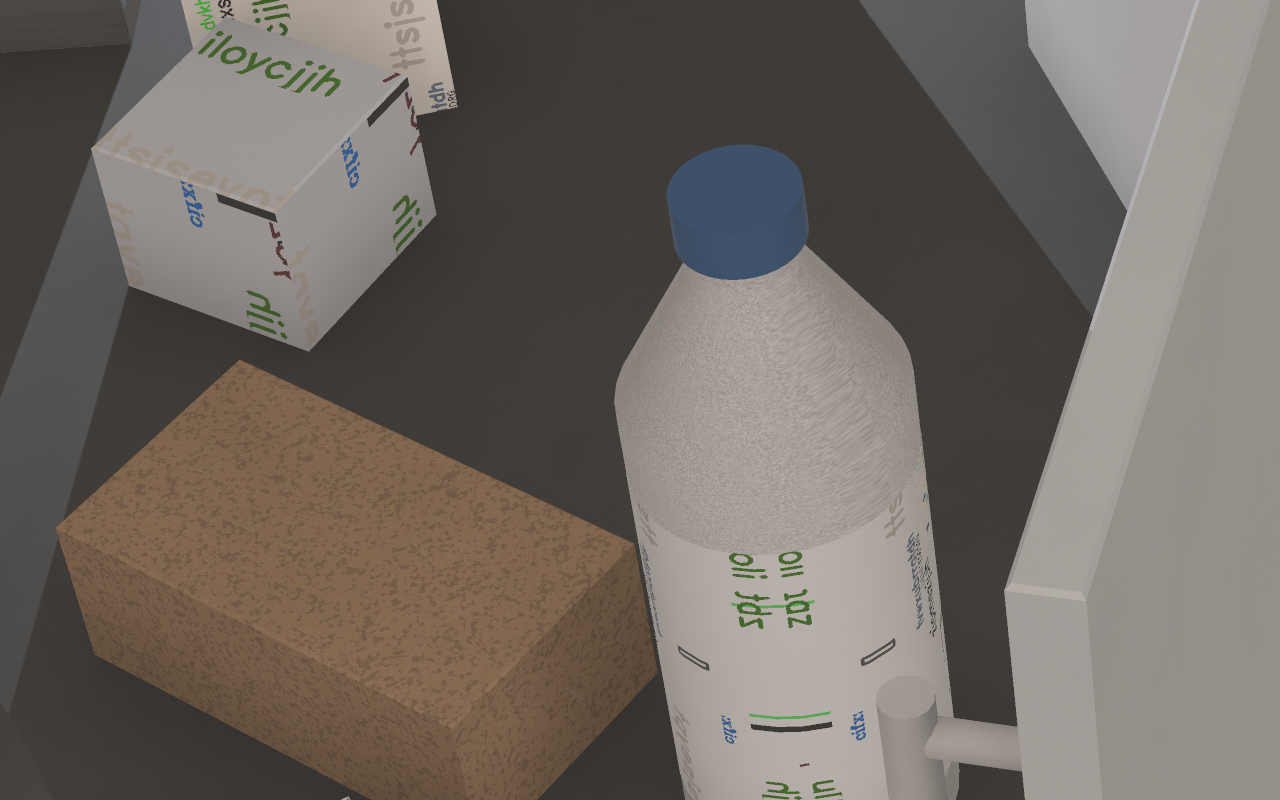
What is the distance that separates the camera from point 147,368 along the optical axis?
1.236m

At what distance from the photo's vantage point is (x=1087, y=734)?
0.753 meters

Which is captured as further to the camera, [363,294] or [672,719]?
[363,294]

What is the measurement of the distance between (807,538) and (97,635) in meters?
0.243

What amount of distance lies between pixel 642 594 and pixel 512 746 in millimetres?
54

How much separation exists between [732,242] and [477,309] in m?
0.295

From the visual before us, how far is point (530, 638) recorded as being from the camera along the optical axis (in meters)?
1.073

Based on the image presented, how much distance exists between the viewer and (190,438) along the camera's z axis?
3.741 feet

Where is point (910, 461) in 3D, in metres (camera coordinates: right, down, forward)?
(0.061, 0.014, 0.998)

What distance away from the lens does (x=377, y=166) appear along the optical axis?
1.232m

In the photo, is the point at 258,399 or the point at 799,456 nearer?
the point at 799,456

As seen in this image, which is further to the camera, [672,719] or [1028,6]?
[1028,6]

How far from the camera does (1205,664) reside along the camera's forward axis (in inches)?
33.53

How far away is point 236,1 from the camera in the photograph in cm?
126.2

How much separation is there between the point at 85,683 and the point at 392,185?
0.589ft

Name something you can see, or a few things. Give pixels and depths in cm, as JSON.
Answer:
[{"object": "bottle", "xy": [776, 498], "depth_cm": 97.6}]

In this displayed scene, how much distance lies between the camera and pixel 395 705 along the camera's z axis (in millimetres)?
1067

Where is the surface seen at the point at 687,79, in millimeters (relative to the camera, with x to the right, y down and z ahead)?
(14, -95, 1298)
